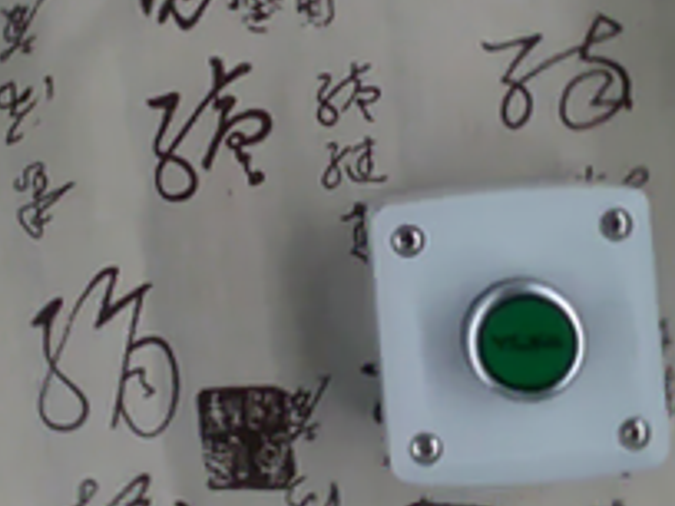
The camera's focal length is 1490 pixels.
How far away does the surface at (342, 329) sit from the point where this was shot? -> ~17.5 inches
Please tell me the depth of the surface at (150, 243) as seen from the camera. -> ~17.5 inches
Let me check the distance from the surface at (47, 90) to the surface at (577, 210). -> ~6.5 inches
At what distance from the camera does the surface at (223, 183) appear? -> ~17.4 inches
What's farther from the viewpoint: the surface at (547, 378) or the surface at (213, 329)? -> the surface at (213, 329)
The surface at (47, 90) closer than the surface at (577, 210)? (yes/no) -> no
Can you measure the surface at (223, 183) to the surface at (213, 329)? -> ~1.7 inches
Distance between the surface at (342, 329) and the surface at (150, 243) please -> ~2.5 inches
